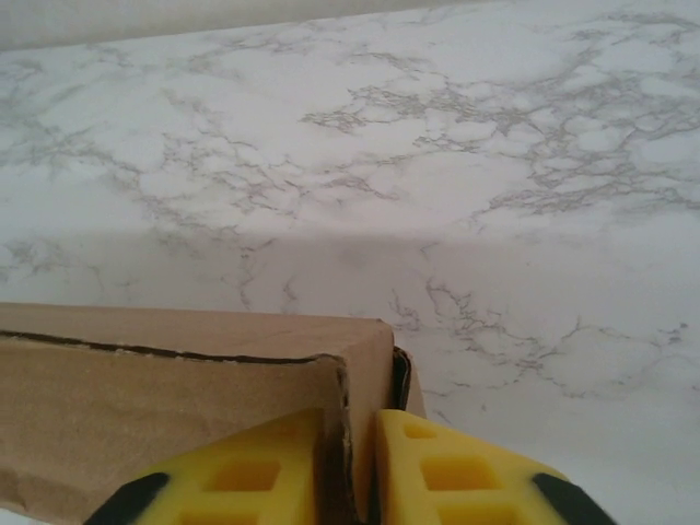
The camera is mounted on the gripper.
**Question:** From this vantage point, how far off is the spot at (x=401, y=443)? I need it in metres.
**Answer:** Depth: 0.073 metres.

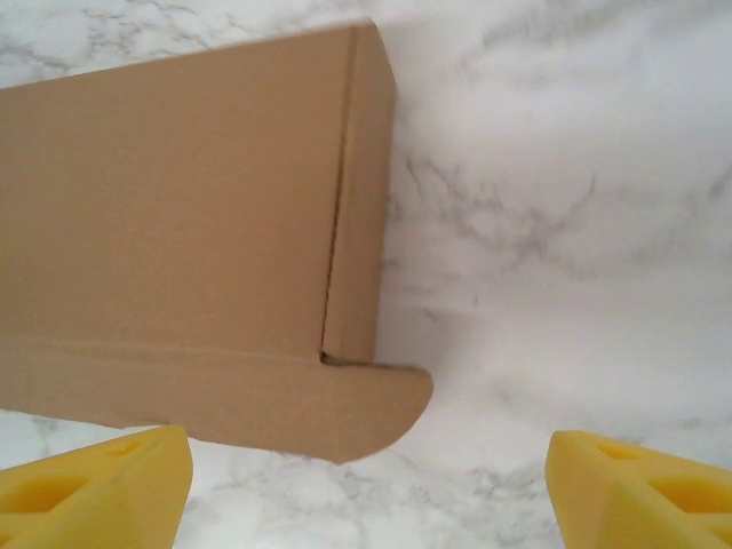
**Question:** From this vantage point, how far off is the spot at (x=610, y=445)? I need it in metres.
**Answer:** Depth: 0.080 metres.

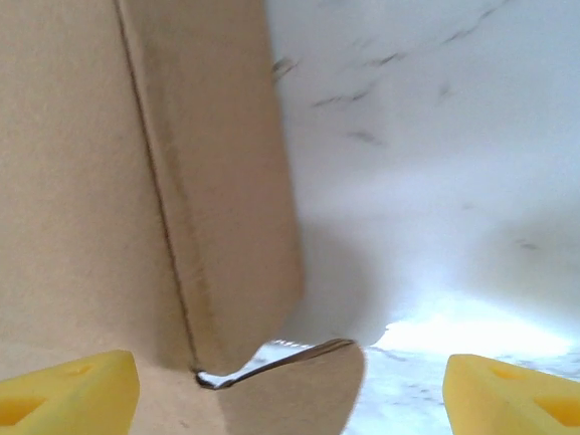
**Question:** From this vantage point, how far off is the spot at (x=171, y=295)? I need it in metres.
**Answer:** Depth: 0.090 metres.

